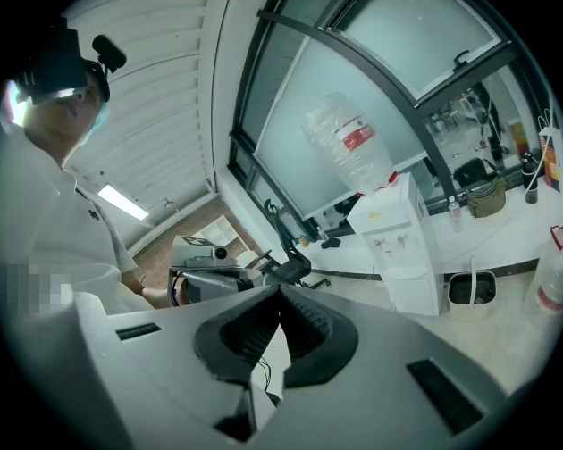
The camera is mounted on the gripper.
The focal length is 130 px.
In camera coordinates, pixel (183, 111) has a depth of 1.17 meters.
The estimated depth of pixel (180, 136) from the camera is 1.46 meters.
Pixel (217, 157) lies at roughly 2.22 meters from the camera.
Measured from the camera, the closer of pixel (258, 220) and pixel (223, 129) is pixel (223, 129).
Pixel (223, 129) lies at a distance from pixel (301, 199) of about 1.59 meters.
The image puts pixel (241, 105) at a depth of 1.41 meters.
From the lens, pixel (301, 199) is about 1.76 meters away.
